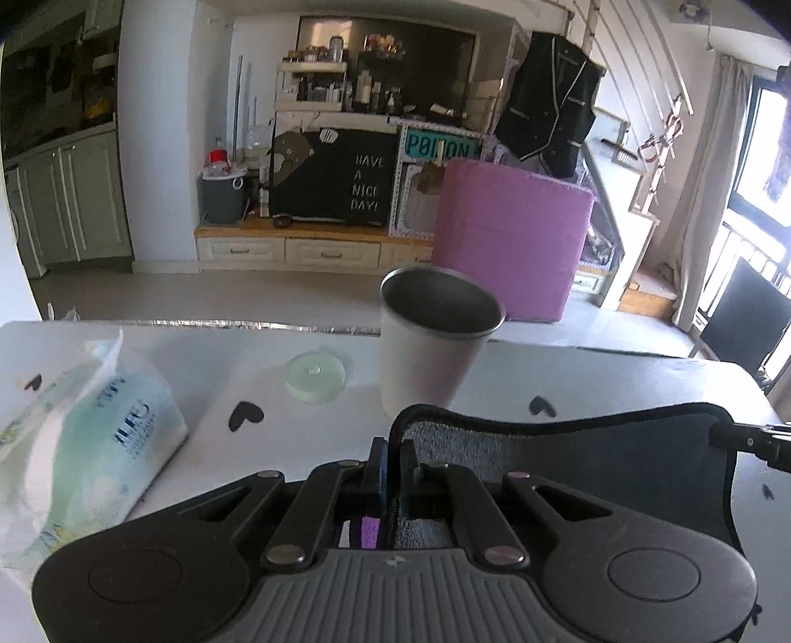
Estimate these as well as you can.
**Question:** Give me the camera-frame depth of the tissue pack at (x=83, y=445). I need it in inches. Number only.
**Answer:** 6.1

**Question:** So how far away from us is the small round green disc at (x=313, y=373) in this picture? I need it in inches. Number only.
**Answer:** 12.0

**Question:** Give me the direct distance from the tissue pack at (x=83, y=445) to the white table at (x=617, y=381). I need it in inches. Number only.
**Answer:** 19.4

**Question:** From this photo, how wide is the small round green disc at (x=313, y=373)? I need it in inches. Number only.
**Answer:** 2.1

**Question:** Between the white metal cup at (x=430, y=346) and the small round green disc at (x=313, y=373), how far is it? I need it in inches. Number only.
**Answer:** 4.9

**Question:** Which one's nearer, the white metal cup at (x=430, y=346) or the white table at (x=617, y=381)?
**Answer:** white metal cup

